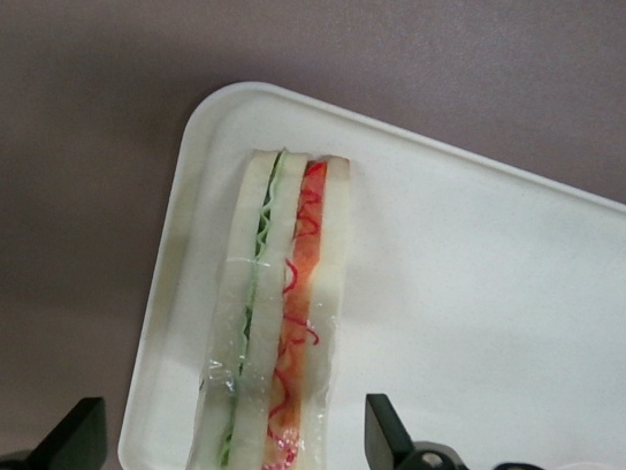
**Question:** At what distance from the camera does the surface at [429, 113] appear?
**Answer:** around 21.3 cm

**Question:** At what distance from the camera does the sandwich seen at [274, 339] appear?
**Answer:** around 16.9 cm

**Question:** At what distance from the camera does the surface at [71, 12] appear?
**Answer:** around 19.7 cm

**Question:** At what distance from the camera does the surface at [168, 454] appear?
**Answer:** around 28.6 cm

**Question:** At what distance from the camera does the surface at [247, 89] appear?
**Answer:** around 20.6 cm

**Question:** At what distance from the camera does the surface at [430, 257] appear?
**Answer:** around 23.8 cm

